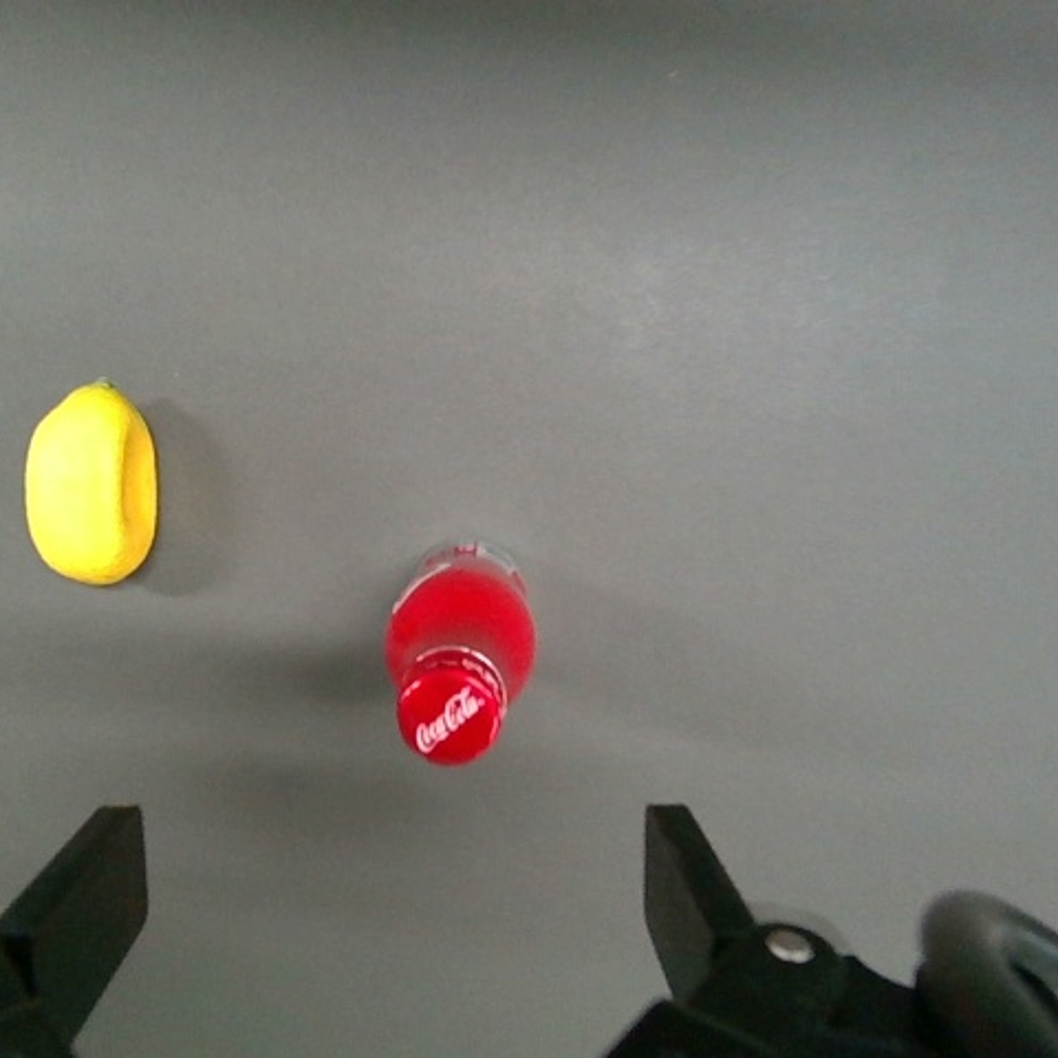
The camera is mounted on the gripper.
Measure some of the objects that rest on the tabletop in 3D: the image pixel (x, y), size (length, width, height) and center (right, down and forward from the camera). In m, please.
yellow fruit: [91, 466]; [0.082, 0.044, 0.050]; [-0.183, -0.020, 0.350] m

